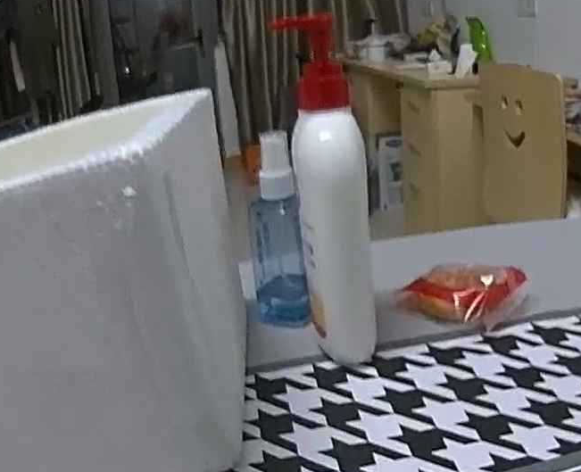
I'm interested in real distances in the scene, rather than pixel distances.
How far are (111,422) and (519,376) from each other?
22.1 cm

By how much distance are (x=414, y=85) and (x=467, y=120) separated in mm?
251

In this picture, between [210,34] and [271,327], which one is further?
[210,34]

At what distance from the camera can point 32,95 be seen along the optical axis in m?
3.177

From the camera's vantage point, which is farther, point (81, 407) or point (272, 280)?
point (272, 280)

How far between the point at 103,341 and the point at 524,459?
0.197 m

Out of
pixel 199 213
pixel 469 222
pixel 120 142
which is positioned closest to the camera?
pixel 199 213

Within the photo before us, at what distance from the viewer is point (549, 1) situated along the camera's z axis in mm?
1831

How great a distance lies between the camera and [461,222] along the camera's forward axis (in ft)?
6.078

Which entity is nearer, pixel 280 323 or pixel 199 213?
pixel 199 213

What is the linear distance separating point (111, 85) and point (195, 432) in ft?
12.625

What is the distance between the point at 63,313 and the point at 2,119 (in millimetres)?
3877

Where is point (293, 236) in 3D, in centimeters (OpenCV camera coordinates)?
(0.2, 0.0, 35.4)

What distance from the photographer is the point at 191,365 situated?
0.214 m

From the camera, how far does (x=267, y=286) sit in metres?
0.374

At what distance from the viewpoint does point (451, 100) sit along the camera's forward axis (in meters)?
1.700

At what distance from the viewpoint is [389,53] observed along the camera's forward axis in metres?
2.699

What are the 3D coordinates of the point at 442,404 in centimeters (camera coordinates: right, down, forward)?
(8.0, 8.9, 27.4)

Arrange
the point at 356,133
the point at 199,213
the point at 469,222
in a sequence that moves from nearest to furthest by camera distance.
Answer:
the point at 199,213
the point at 356,133
the point at 469,222

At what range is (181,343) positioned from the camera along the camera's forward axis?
209mm

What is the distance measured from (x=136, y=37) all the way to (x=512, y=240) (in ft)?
12.144

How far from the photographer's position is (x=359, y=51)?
2835mm

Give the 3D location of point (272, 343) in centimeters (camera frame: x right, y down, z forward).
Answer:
(-1.2, 7.0, 35.8)
